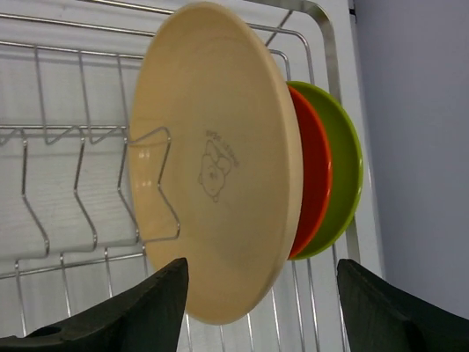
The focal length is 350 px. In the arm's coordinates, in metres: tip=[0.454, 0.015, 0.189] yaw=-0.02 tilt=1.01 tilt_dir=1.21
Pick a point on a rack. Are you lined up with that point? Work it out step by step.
Rack: at (281, 330)
Spot straight below the gripper: (192, 258)
Error right in the image ≈ 0.126 m
Error up in the image ≈ -0.086 m
Image right, in the arm's axes = (cos(yaw), sin(yaw)) = (cos(-0.02), sin(-0.02)) = (1.000, -0.020)
Image up, in the arm's axes = (-sin(yaw), cos(yaw)) = (0.020, 1.000)
Move = error right × image right + error up × image up = 0.126 × (1.000, -0.020) + (-0.086) × (0.020, 1.000) = (0.124, -0.089) m
Goal = tip + move = (0.454, 0.015) + (0.124, -0.089) = (0.578, -0.074) m
Distance to move = √(0.124² + (-0.089)²) = 0.153 m
Lined up (within 0.02 m)? 0.153 ≥ 0.02, so no
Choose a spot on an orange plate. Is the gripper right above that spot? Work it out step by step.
Orange plate: at (318, 171)
Spot straight below the gripper: (192, 258)
Error right in the image ≈ 0.076 m
Error up in the image ≈ 0.060 m
Image right, in the arm's axes = (cos(yaw), sin(yaw)) = (cos(-0.02), sin(-0.02)) = (1.000, -0.020)
Image up, in the arm's axes = (-sin(yaw), cos(yaw)) = (0.020, 1.000)
Move = error right × image right + error up × image up = 0.076 × (1.000, -0.020) + 0.060 × (0.020, 1.000) = (0.077, 0.058) m
Goal = tip + move = (0.454, 0.015) + (0.077, 0.058) = (0.531, 0.073) m
Distance to move = √(0.077² + 0.058²) = 0.096 m
Lined up (within 0.02 m)? 0.096 ≥ 0.02, so no
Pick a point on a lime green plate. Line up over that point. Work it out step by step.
Lime green plate: at (343, 141)
Spot straight below the gripper: (192, 258)
Error right in the image ≈ 0.102 m
Error up in the image ≈ 0.085 m
Image right, in the arm's axes = (cos(yaw), sin(yaw)) = (cos(-0.02), sin(-0.02)) = (1.000, -0.020)
Image up, in the arm's axes = (-sin(yaw), cos(yaw)) = (0.020, 1.000)
Move = error right × image right + error up × image up = 0.102 × (1.000, -0.020) + 0.085 × (0.020, 1.000) = (0.104, 0.083) m
Goal = tip + move = (0.454, 0.015) + (0.104, 0.083) = (0.558, 0.098) m
Distance to move = √(0.104² + 0.083²) = 0.133 m
Lined up before moving (within 0.02 m)? 0.133 ≥ 0.02, so no
